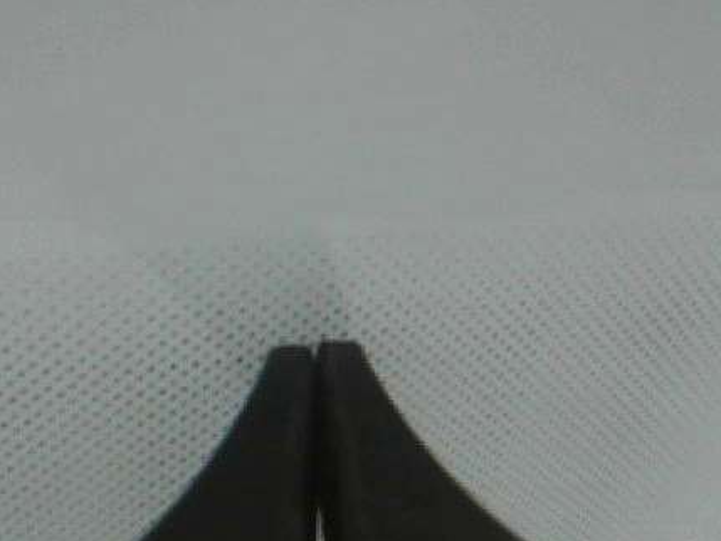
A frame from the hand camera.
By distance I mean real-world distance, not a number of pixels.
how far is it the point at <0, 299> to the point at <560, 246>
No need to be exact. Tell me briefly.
I get 87 mm.
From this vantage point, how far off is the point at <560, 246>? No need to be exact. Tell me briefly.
I'd say 139 mm.
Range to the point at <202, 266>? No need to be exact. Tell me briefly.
The depth is 121 mm.
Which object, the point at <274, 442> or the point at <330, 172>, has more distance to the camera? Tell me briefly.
The point at <330, 172> is farther.
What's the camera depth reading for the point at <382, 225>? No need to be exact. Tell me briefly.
Somewhere near 127 mm.
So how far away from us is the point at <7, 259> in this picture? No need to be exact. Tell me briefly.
112 mm or so.
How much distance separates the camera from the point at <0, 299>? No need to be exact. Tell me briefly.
Maybe 114 mm.
